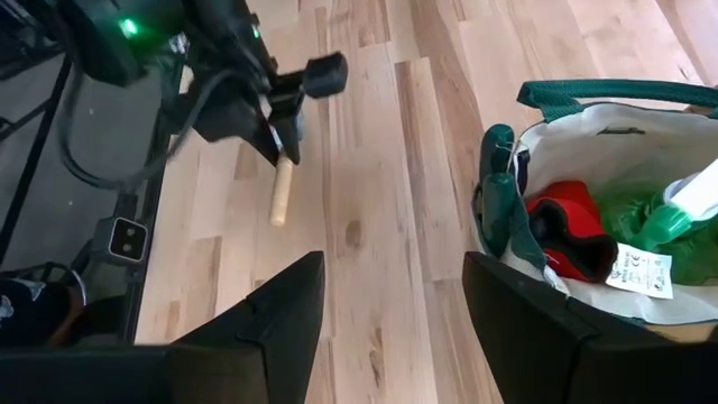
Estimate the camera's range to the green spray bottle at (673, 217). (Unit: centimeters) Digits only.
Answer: 17.5
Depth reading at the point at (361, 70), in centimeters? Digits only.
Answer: 47.5
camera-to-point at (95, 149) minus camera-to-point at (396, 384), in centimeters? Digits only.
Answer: 149.0
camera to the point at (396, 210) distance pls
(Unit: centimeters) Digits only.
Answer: 38.9
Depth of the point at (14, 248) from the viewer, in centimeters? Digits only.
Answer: 165.9
